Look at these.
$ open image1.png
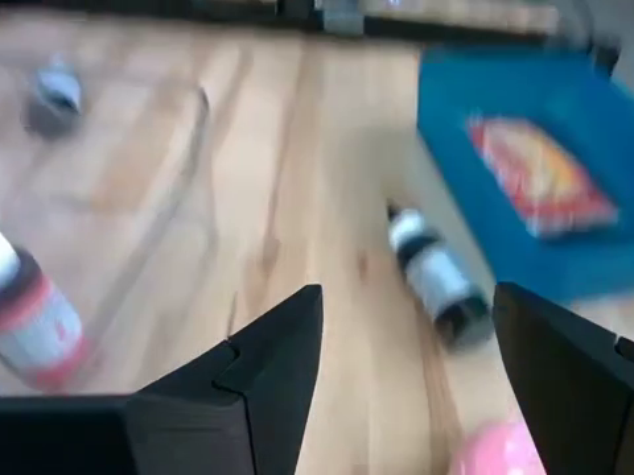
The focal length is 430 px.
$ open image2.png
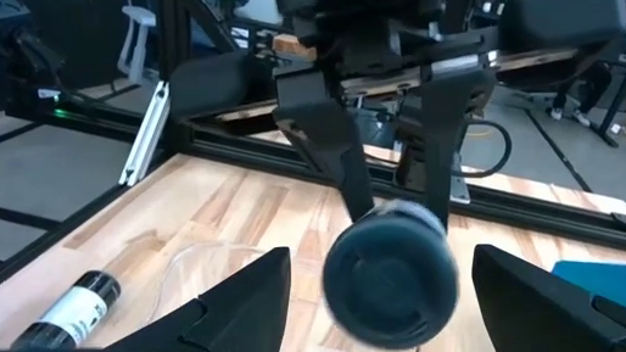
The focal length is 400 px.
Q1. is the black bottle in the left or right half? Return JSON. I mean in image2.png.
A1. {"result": "left"}

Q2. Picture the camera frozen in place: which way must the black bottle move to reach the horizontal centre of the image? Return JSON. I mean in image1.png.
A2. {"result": "left"}

